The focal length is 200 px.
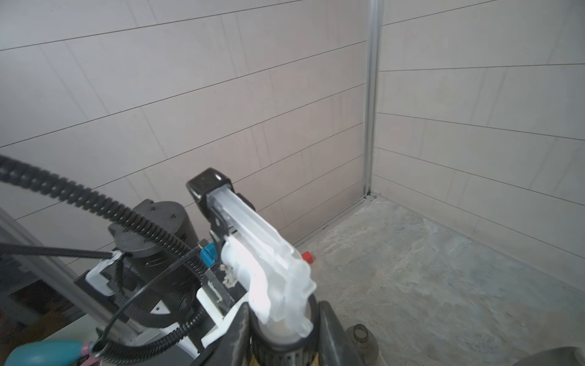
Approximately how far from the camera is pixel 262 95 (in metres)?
0.561

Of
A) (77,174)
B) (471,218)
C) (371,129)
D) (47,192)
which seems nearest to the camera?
(47,192)

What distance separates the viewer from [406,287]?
577 millimetres

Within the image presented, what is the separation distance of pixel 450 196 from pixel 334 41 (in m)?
0.583

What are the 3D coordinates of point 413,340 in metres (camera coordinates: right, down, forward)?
(0.306, 0.320, 0.482)

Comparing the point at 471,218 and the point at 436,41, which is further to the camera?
the point at 471,218

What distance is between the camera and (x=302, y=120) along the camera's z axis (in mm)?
653

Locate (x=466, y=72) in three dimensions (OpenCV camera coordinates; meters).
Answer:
(0.454, -0.282, 0.509)

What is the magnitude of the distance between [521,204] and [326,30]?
672 mm

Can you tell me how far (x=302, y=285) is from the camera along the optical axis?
77mm

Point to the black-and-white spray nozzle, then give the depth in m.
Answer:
(263,259), 0.081 m

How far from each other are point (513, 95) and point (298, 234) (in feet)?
2.295

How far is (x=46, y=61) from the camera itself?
0.354m

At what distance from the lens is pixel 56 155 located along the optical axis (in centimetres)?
40.4

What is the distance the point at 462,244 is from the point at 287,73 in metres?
0.720

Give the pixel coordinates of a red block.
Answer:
[307, 256]

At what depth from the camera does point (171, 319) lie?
0.175 metres

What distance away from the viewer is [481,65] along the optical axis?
483 mm

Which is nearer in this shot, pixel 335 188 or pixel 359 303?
pixel 359 303
